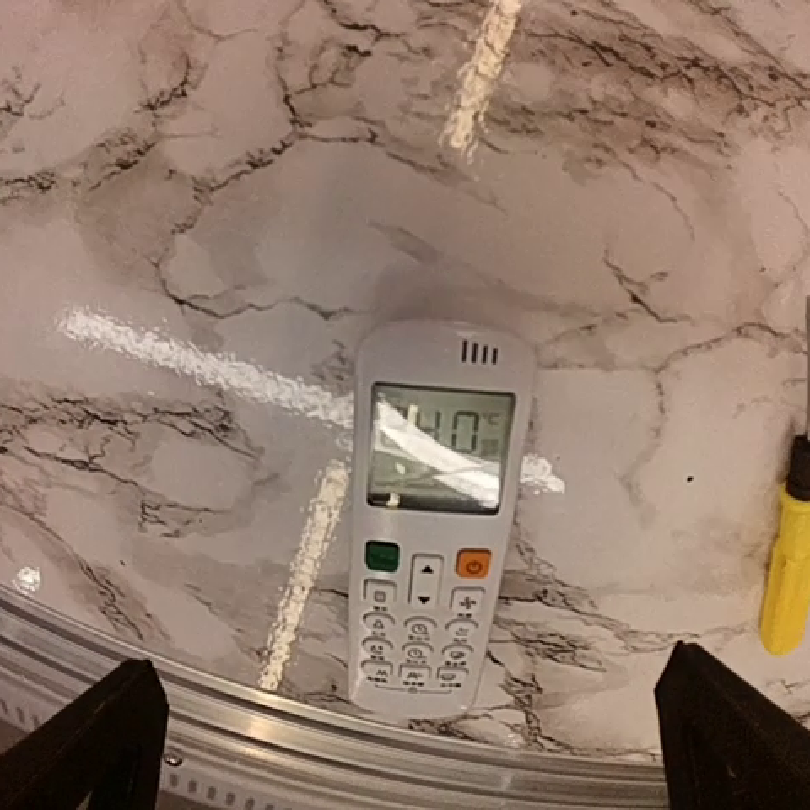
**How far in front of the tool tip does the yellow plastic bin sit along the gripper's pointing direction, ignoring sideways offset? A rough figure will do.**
No yellow plastic bin visible

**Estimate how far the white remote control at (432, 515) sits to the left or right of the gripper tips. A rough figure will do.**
7 millimeters right

